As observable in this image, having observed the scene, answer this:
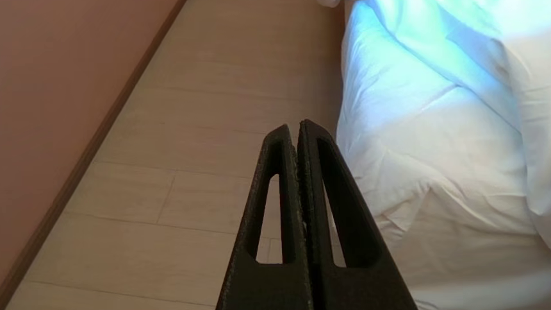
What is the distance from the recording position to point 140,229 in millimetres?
1027

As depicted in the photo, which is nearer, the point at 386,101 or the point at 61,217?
the point at 386,101

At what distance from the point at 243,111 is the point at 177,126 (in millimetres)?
222

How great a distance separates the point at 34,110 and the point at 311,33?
1.187 metres

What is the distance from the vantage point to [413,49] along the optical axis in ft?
2.028

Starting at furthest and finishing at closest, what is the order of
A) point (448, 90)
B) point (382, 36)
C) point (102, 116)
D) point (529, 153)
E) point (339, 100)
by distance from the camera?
point (339, 100) → point (102, 116) → point (382, 36) → point (448, 90) → point (529, 153)

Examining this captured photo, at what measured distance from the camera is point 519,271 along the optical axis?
0.521 metres

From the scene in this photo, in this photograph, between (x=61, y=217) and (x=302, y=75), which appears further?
(x=302, y=75)

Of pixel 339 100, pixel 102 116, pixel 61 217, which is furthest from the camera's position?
pixel 339 100

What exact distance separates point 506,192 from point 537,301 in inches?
6.62

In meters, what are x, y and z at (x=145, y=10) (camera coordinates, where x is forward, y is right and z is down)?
(1.481, -0.467, -0.516)

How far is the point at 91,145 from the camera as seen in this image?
1.179 meters

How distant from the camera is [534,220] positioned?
470 millimetres

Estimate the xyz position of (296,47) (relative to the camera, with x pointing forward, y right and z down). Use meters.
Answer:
(1.697, 0.086, -0.434)

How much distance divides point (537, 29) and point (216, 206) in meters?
0.810

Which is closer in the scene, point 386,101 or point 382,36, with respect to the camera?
point 386,101

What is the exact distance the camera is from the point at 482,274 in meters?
0.538

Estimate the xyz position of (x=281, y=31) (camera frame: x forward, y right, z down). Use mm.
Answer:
(1788, 25, -526)

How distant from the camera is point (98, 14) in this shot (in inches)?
45.68

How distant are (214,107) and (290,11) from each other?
0.769 metres

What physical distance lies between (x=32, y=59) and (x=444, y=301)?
3.016 feet

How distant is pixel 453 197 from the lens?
0.475m

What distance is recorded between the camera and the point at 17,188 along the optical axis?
0.889m
